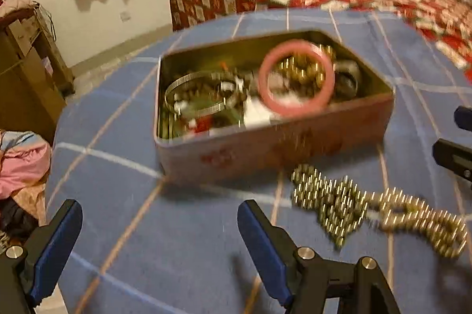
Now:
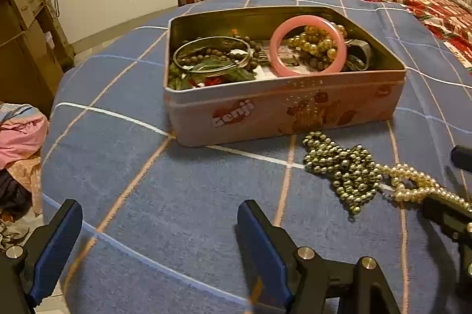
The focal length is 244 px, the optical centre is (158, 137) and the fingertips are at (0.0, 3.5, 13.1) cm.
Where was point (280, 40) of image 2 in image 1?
[269, 69]
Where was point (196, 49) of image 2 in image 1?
[185, 86]
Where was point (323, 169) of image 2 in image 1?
[310, 204]
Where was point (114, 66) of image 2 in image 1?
[109, 105]
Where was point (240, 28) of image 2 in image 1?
[229, 60]
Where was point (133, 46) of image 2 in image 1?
[127, 82]
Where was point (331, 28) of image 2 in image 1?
[319, 55]
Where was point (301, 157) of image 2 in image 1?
[288, 193]
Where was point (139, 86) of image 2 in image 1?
[132, 126]
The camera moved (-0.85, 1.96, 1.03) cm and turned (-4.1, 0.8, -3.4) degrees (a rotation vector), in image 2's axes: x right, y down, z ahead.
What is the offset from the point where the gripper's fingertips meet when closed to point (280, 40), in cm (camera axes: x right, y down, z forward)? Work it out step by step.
Same point in image 1: (269, 69)
Lens distortion: too large to triangulate
Estimated depth ≈ 20.9 cm
Right of the camera ≈ 12.2 cm
Down from the camera ≈ -9.8 cm
Offset = (right, down, depth) - fingertips = (12.2, -9.8, 20.9) - (0.0, 3.5, 13.1) = (12.2, -13.3, 7.8) cm
Is that point where the fingertips would close? no
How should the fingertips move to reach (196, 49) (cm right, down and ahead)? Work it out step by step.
Same point in image 1: (185, 86)
Lens distortion: too large to triangulate
Estimated depth ≈ 22.9 cm
Right of the camera ≈ 3.7 cm
Down from the camera ≈ -8.7 cm
Offset = (right, down, depth) - fingertips = (3.7, -8.7, 22.9) - (0.0, 3.5, 13.1) = (3.7, -12.2, 9.8) cm
Is that point where the fingertips would close? no
